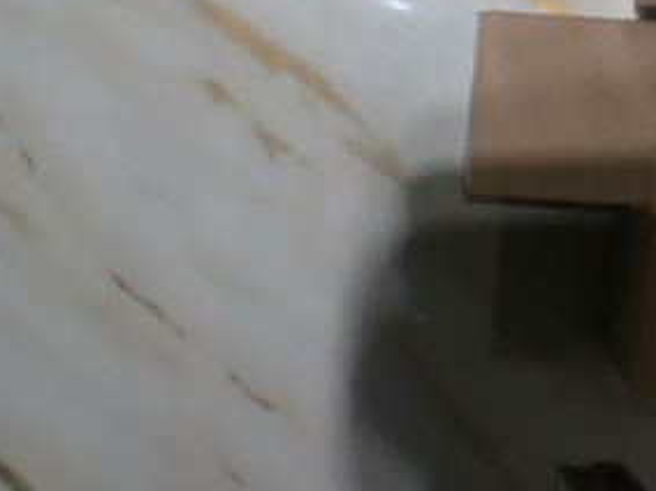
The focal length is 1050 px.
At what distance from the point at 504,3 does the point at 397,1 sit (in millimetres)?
38

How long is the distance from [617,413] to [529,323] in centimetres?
5.1

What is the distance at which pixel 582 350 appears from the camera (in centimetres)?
40.1

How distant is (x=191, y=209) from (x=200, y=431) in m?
0.091

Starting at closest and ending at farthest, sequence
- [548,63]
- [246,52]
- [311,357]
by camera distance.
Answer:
[548,63] < [246,52] < [311,357]

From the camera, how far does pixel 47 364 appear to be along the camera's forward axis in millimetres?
424

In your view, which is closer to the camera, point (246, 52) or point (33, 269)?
point (246, 52)

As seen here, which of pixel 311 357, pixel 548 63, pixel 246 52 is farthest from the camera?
pixel 311 357

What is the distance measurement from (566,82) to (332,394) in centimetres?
16.3

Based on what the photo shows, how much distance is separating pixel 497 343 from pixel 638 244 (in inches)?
3.12

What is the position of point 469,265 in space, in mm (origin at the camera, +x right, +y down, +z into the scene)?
(54, 8, 398)

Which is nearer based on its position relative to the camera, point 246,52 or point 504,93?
point 504,93

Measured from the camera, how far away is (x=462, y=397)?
1.347 feet

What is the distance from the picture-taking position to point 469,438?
41.5cm

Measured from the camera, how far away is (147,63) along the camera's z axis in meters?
0.392

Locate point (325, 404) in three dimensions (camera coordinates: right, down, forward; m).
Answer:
(-0.001, 0.063, 0.417)

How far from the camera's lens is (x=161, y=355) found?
1.374 ft

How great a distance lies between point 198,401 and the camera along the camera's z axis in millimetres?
422

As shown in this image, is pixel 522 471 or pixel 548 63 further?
pixel 522 471

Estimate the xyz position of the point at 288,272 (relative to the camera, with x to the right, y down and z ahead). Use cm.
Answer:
(-1.5, 1.0, 40.6)

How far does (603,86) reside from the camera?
0.319 meters

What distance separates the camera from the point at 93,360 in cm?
42.2
